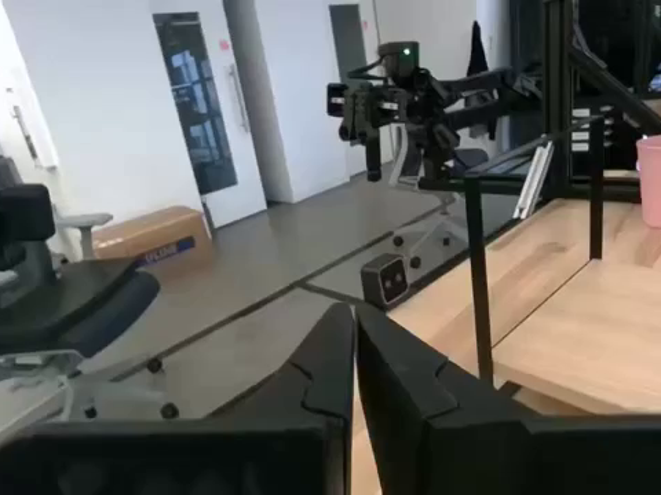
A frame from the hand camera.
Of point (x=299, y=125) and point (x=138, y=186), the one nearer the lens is point (x=138, y=186).
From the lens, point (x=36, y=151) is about 3.1 metres away.
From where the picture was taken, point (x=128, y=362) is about 2.1 metres away.
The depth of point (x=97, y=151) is 3.2 metres.
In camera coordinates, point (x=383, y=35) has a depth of 4.4 metres.
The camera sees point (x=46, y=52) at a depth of 2.9 metres.
